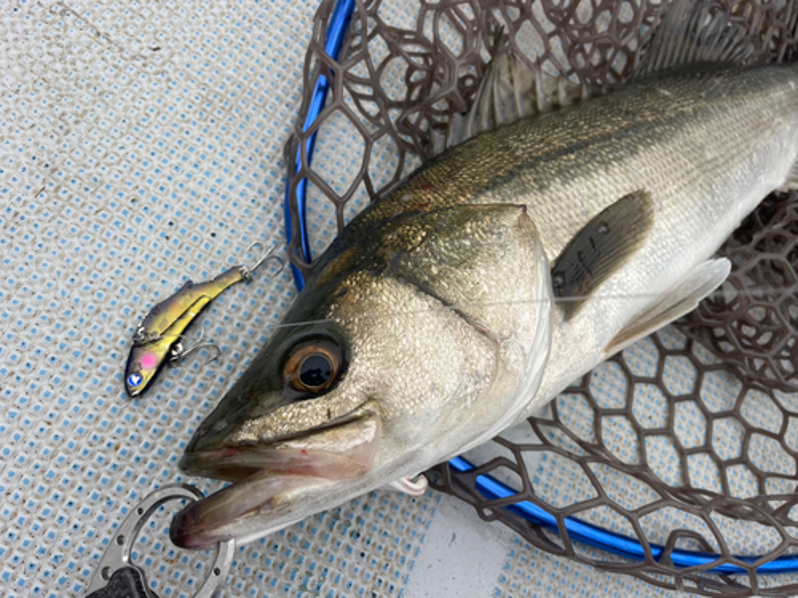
From end to end, how long is the fishing lure at (176, 322) in centimetres? Answer: Roughly 8.5 centimeters.
